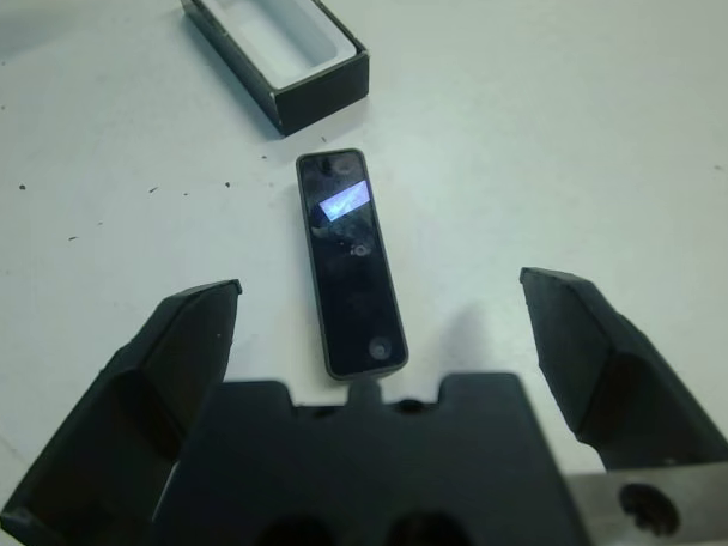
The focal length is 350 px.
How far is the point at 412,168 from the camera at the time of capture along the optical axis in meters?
0.175

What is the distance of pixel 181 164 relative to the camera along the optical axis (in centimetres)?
17.1

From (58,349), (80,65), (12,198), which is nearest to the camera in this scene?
(58,349)

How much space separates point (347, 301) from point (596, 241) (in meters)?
0.119

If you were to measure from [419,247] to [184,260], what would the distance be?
0.330 feet

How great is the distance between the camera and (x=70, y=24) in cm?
20.7

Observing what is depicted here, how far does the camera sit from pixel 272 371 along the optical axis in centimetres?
13.7

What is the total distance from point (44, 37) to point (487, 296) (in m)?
0.277

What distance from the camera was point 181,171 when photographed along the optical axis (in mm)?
170

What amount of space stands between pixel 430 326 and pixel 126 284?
0.126 metres

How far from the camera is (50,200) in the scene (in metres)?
0.163

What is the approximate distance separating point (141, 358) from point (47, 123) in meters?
0.177

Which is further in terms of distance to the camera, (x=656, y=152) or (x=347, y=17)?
(x=347, y=17)

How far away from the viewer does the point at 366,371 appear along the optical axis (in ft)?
0.401

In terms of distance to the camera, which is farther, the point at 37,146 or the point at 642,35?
the point at 642,35

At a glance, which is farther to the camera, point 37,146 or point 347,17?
point 347,17

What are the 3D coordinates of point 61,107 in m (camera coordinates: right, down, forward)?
(-0.151, -0.083, 0.183)

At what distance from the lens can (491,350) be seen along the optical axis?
140mm

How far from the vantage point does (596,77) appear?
7.92 inches

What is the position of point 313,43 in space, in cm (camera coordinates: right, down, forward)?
(-2.5, -11.2, 18.2)

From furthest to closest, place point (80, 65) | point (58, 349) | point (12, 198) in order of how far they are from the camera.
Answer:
point (80, 65)
point (12, 198)
point (58, 349)

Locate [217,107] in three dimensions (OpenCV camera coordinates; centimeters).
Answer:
(-7.3, -8.2, 18.5)

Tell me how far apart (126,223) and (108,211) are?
1.1 centimetres
